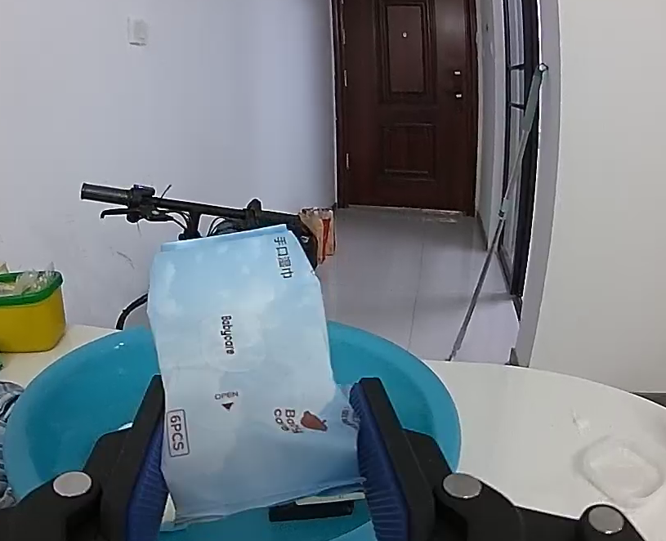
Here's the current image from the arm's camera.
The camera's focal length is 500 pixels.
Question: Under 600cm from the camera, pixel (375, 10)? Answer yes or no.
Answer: Yes

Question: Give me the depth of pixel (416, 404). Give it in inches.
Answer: Estimated at 15.6in.

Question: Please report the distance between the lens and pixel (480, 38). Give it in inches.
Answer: Roughly 142.3in from the viewpoint.

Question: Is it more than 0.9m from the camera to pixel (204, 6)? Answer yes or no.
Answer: Yes

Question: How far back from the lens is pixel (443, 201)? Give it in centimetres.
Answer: It's about 429.7cm away.

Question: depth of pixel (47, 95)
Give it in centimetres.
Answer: That's 99.8cm.

